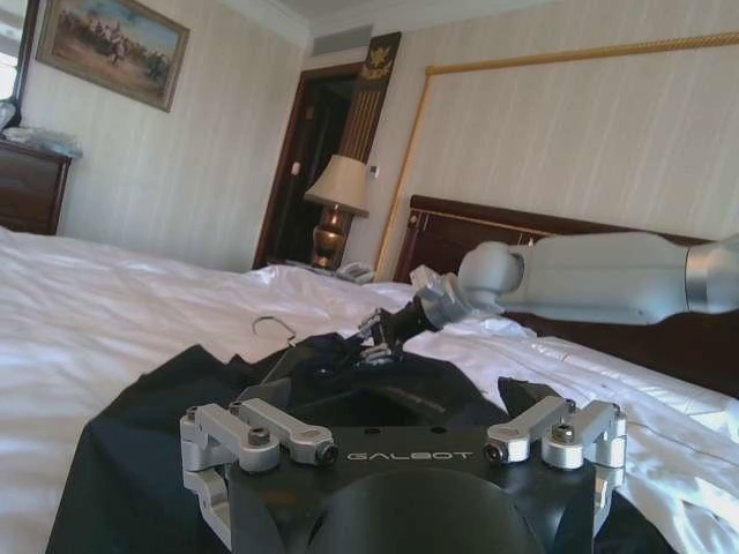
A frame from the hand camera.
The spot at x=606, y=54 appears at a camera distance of 6.8 ft.
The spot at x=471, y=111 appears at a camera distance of 8.5 ft.
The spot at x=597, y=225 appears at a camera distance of 6.4 ft.
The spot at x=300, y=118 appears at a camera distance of 13.0 ft.
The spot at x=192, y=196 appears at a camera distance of 12.0 ft.
